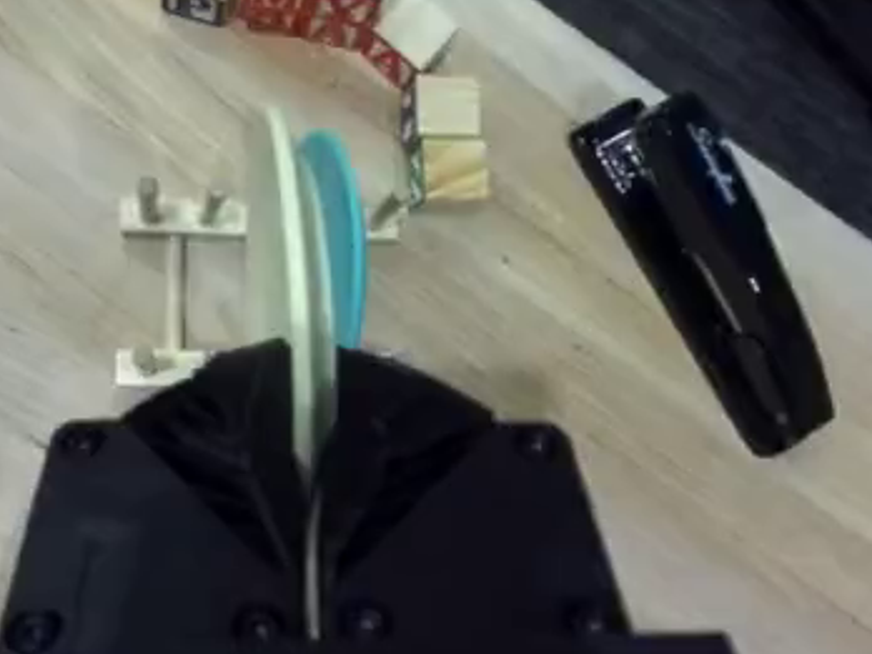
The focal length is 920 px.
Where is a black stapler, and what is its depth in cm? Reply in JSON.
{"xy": [712, 266], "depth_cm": 41.6}
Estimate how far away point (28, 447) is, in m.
0.400
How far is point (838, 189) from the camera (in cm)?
145.6
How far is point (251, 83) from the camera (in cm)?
43.7
